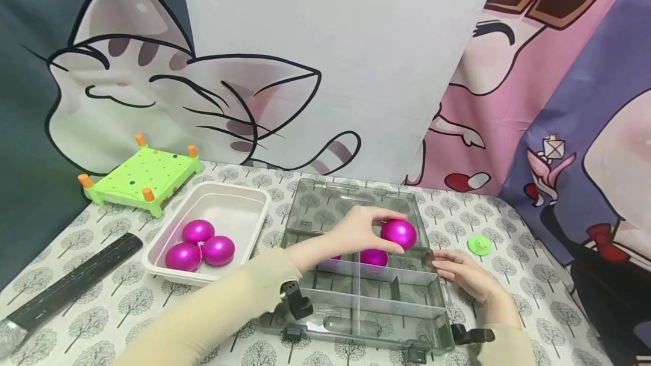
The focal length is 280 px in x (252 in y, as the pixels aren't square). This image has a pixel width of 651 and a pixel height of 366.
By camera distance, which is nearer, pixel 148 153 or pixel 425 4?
pixel 425 4

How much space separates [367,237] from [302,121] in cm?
35.8

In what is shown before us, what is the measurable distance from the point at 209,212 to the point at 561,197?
716 millimetres

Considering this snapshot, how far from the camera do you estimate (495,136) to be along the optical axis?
0.628 m

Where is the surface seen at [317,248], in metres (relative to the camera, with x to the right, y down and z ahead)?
(-0.012, 0.102, 0.393)

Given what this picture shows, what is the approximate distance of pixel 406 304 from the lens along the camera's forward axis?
50.3cm

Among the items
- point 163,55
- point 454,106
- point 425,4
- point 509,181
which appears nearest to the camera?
point 425,4

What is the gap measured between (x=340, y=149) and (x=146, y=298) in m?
0.507

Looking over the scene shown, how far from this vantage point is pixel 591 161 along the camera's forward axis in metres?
0.454

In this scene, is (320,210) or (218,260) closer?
(218,260)

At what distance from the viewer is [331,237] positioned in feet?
1.322

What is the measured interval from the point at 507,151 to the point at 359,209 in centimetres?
45.6

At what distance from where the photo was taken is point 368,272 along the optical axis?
0.520 meters

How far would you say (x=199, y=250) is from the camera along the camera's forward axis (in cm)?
50.6

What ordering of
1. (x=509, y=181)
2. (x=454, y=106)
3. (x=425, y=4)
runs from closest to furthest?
(x=425, y=4) < (x=454, y=106) < (x=509, y=181)

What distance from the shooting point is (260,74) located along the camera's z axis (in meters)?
0.563

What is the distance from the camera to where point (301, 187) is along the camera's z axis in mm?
718

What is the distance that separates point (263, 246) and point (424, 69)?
1.651 ft

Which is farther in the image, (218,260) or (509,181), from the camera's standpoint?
(509,181)

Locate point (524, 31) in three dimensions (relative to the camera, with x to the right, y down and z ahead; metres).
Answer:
(0.355, -0.299, 0.494)

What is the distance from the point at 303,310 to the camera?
38.4 cm

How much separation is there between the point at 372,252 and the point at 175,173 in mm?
469

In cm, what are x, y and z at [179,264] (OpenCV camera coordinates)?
(-24.9, 15.4, 48.3)
